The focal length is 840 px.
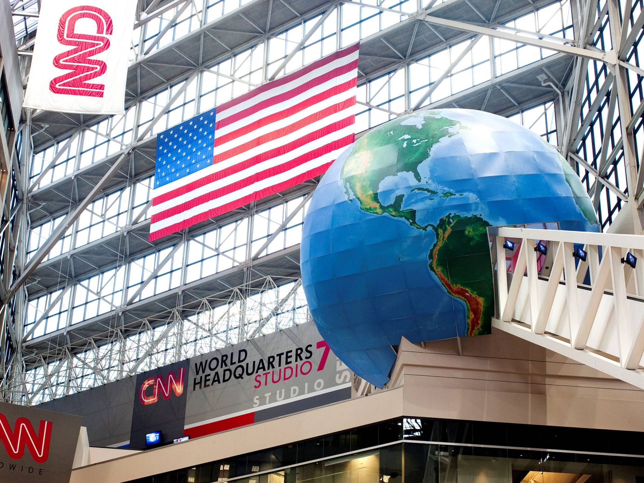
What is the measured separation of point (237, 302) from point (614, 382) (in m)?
27.1

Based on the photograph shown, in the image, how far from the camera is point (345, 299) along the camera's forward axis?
15.8 m

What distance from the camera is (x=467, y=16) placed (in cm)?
3547

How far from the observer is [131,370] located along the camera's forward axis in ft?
141

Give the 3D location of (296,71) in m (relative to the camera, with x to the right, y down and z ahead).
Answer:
(-0.88, -5.79, 28.82)

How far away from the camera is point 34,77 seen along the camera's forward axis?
23.4 m

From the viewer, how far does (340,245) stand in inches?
621

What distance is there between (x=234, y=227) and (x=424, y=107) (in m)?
11.6

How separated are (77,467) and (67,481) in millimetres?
2052

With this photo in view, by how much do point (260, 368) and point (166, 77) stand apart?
15.7 meters

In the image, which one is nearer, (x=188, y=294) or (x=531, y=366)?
(x=531, y=366)

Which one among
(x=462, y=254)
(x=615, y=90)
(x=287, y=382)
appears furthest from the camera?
(x=287, y=382)

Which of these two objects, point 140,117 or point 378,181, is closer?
point 378,181

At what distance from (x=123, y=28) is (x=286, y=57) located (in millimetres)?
14201

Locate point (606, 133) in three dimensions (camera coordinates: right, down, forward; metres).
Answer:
(10.09, -3.82, 30.07)

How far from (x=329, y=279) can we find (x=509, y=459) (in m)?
4.70

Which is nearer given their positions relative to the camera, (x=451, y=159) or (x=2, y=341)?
(x=451, y=159)

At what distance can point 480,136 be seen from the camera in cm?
1569

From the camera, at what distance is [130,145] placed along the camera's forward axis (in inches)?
1612

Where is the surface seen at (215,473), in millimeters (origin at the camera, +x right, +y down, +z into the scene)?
(-2406, 5229, 18965)

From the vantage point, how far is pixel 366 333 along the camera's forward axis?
1596cm

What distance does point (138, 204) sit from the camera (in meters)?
44.4

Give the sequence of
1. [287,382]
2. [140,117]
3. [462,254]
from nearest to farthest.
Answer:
[462,254]
[287,382]
[140,117]
